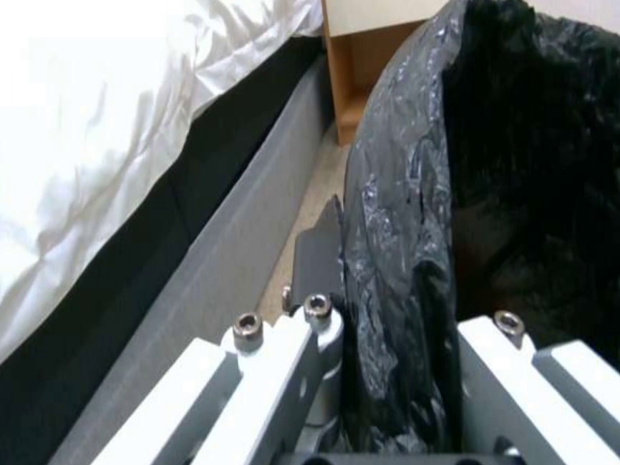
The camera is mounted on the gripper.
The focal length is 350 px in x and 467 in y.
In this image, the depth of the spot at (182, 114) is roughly 19.5 inches.
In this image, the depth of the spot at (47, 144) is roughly 12.5 inches.
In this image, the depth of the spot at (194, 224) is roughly 24.1 inches.
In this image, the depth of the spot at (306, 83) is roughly 43.4 inches.
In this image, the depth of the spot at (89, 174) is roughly 13.9 inches.
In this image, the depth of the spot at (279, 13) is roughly 30.6 inches.
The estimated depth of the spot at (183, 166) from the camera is 23.1 inches.
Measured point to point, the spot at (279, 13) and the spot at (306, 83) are 13.0 inches apart.
